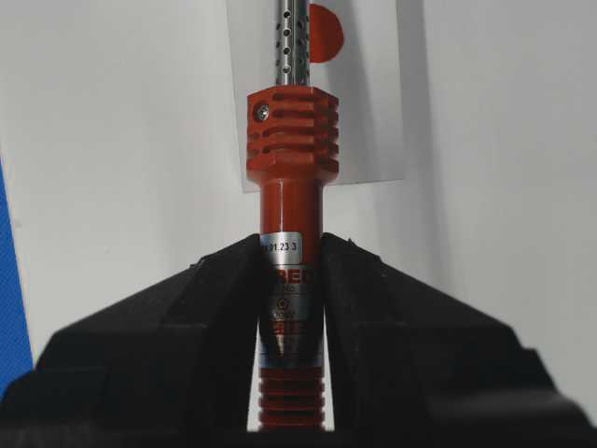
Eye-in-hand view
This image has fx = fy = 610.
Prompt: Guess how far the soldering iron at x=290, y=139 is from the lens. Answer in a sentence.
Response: In camera coordinates, the soldering iron at x=290, y=139 has a depth of 0.149 m.

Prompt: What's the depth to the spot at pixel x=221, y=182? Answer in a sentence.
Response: The depth at the spot at pixel x=221, y=182 is 0.213 m.

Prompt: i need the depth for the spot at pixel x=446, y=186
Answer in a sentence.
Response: Seen from the camera, the spot at pixel x=446, y=186 lies at a depth of 0.213 m.

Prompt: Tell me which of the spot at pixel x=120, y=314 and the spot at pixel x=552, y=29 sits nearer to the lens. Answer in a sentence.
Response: Of the two, the spot at pixel x=120, y=314 and the spot at pixel x=552, y=29, the one nearest the camera is the spot at pixel x=120, y=314.

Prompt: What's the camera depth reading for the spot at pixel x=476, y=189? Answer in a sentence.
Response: Looking through the camera, the spot at pixel x=476, y=189 is about 0.213 m away.

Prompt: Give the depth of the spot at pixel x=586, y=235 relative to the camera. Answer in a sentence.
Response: Seen from the camera, the spot at pixel x=586, y=235 lies at a depth of 0.215 m.

